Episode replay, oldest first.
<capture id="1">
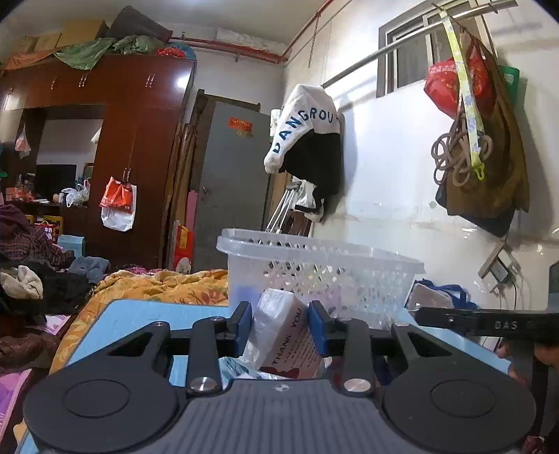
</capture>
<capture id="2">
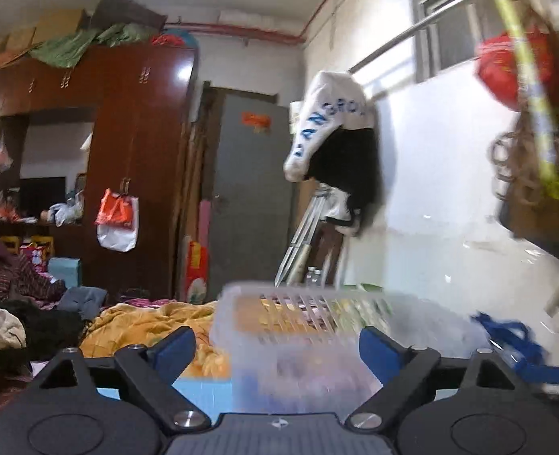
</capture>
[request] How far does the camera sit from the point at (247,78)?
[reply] 284 cm
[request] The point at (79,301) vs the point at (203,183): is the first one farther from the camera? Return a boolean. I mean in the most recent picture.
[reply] false
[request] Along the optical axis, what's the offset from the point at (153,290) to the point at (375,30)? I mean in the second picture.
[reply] -81 cm
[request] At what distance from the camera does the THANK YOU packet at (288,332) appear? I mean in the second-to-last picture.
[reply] 13 cm
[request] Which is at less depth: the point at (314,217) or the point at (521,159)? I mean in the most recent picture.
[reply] the point at (521,159)
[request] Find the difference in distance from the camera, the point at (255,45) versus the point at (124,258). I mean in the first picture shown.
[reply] 36 cm
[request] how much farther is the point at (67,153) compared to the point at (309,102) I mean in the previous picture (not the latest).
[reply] 75 cm
